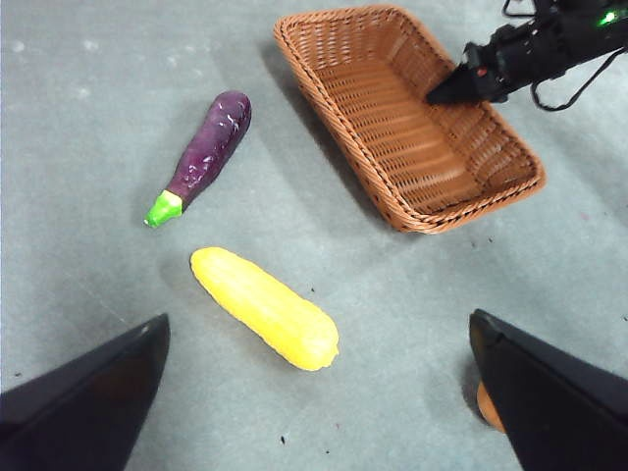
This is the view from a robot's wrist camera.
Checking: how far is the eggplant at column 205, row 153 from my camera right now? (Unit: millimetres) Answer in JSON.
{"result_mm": 393}

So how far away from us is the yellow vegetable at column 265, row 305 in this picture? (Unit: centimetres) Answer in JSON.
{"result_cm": 33}

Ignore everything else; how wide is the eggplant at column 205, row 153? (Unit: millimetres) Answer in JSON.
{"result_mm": 35}

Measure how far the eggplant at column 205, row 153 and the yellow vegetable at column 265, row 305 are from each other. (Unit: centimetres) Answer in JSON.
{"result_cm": 15}

